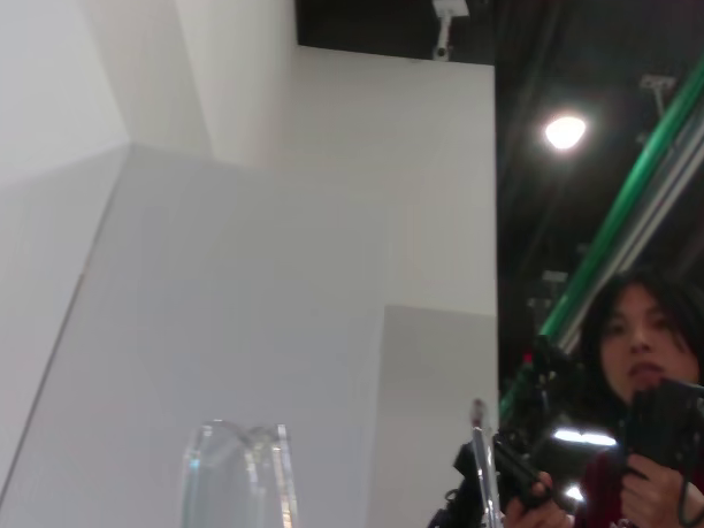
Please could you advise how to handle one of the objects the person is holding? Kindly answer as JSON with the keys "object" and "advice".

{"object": "black handheld device", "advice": "Leave it in the person's hands; if it is offered, approach slowly, grip its body gently and keep clear of their fingers."}

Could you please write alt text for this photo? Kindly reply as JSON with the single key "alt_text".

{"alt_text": "A tilted view up at pale wall panels, with clear gripper fingers at the bottom edge and a dark-haired person holding black devices at the right."}

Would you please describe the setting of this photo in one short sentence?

It is an indoor space with pale wall panels, a dark ceiling and bright overhead lights.

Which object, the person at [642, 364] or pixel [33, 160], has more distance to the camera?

person at [642, 364]

